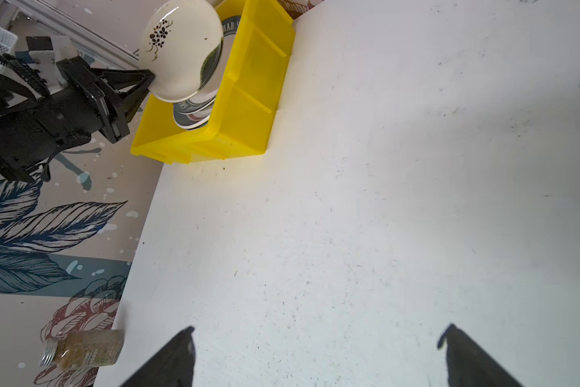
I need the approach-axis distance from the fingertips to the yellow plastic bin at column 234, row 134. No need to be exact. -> 31 cm
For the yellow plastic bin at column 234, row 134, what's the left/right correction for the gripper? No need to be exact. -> left 12 cm
